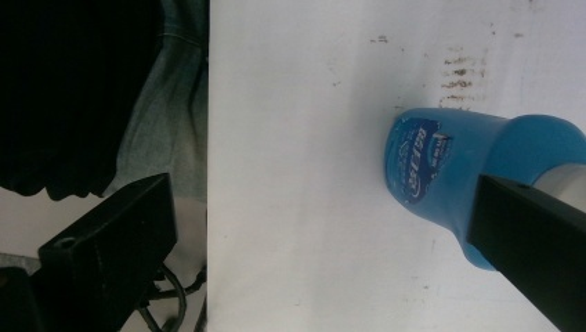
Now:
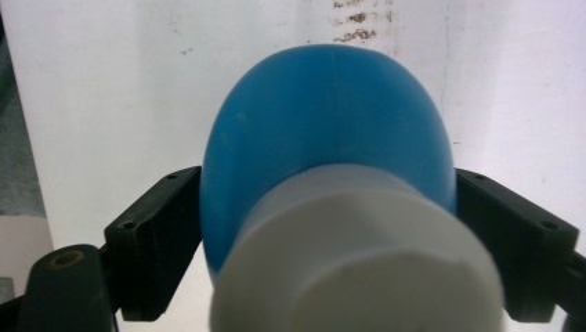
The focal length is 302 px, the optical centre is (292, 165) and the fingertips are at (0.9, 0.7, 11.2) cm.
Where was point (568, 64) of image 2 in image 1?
out of view
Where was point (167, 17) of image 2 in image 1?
[327, 59]
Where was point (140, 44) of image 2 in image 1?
[303, 76]
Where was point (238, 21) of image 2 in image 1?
[376, 67]
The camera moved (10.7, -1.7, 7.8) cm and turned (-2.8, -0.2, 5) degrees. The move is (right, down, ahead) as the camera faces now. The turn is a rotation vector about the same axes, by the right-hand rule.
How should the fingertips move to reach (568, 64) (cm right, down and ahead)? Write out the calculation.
In image 1: out of view, so can't triangulate
Depth ~ 20.4 cm
Right of the camera ~ 18.9 cm
Down from the camera ~ -6.9 cm
From the fingertips = (right, down, depth) - fingertips = (18.9, -6.9, 20.4) - (0.9, 0.7, 11.2) = (18.0, -7.6, 9.2) cm
Would closing now pinch that exact spot? no
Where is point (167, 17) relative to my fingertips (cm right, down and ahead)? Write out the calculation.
In image 1: (327, 59)
Lens distortion: small
With the camera's turn undone = (327, 59) rotated by (2.8, 0.2, -5) degrees = (319, 39)
Shift in x = 319 - 167 = 152 px
Pixels from centre = 319 - 292 = 27 px
Depth = (focal length * move right - pixels from centre * move ahead) / shift = (302 * 10.7 - 27 * 7.8) / 152 = (3231.4 - 210.6) / 152 = 3020.8 / 152 = 19.9 cm
Right of the camera ~ -8.3 cm
Down from the camera ~ -9.9 cm
From the fingertips = (right, down, depth) - fingertips = (-8.3, -9.9, 19.9) - (0.9, 0.7, 11.2) = (-9.2, -10.6, 8.7) cm
Would closing now pinch that exact spot? no
